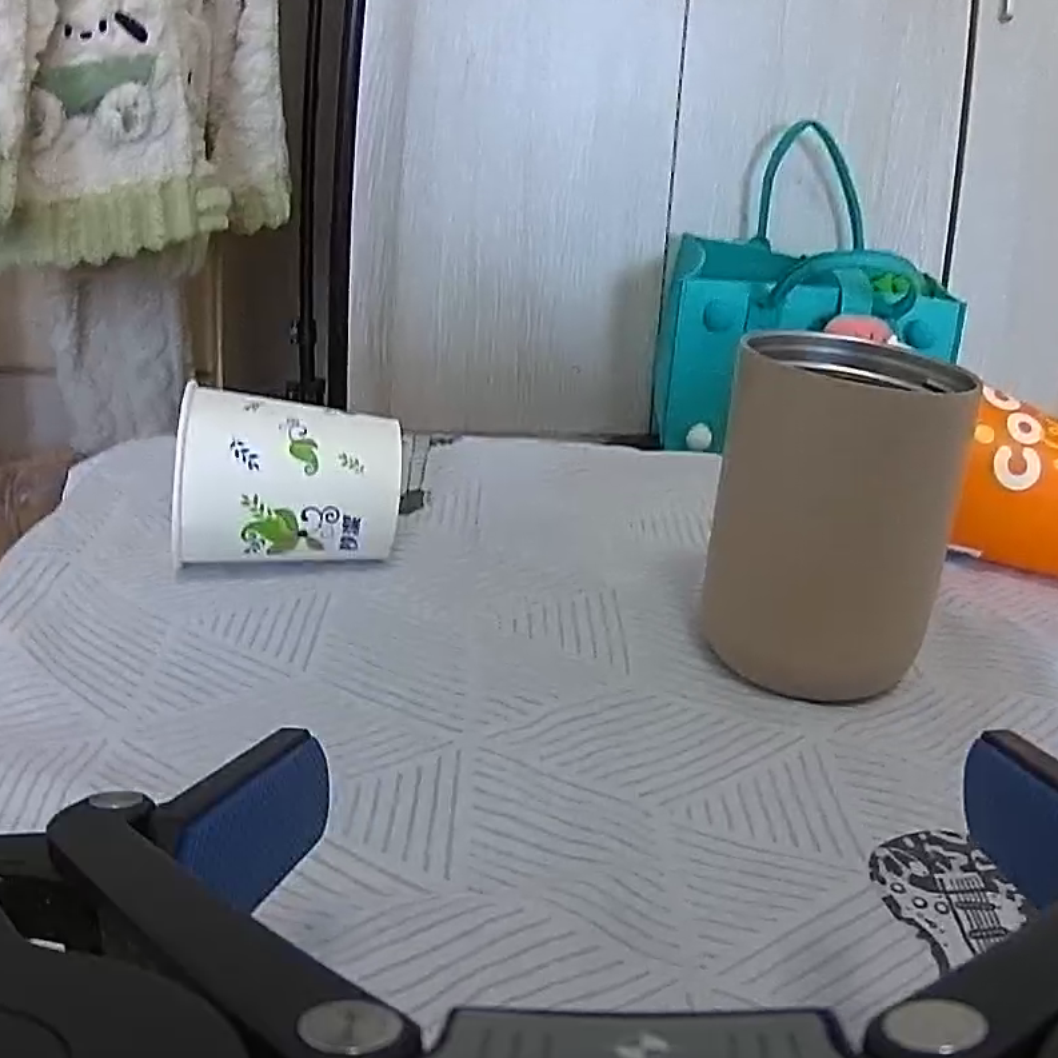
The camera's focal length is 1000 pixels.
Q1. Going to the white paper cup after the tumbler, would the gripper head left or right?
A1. left

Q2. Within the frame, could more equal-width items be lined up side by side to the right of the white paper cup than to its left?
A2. yes

